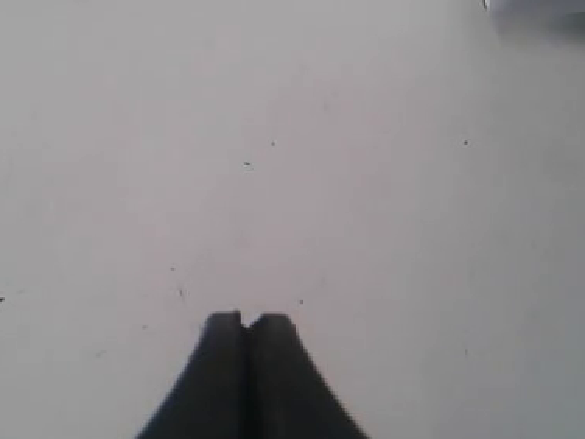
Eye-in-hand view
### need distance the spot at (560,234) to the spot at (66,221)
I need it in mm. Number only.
196

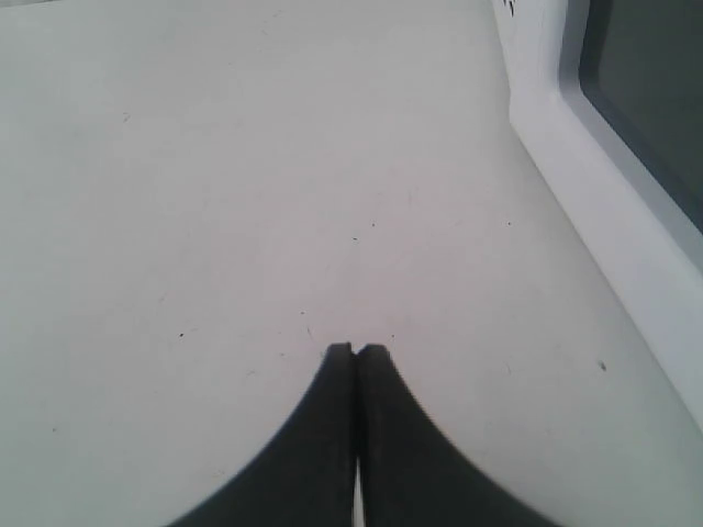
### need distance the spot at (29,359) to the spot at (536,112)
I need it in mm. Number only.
327

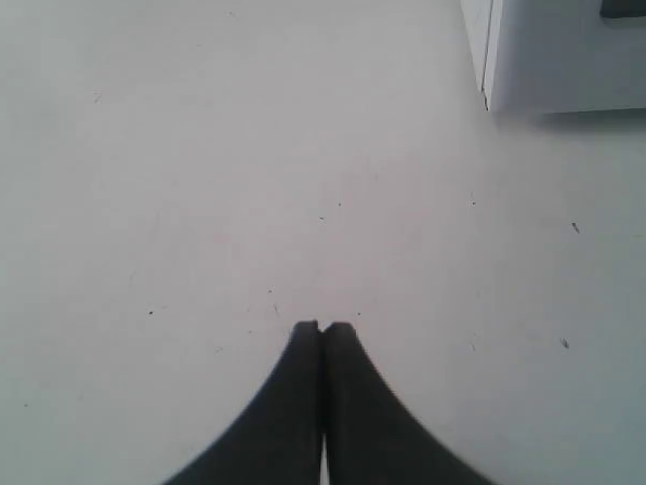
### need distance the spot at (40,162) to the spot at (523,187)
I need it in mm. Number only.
350

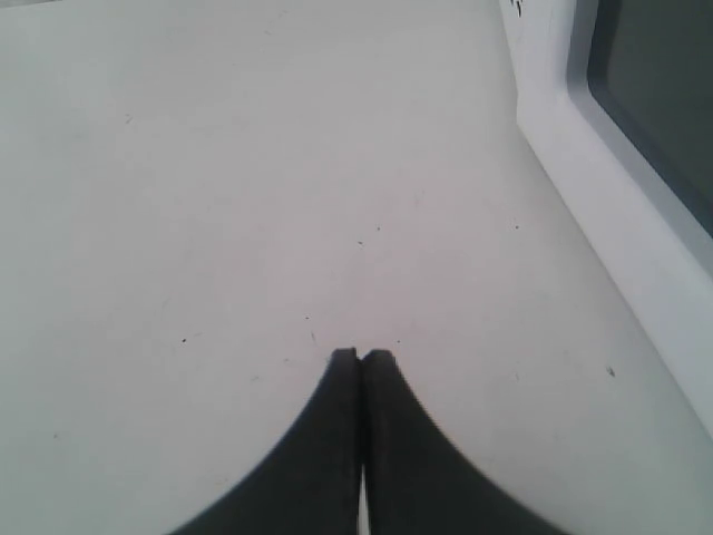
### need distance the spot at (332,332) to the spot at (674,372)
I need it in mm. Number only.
161

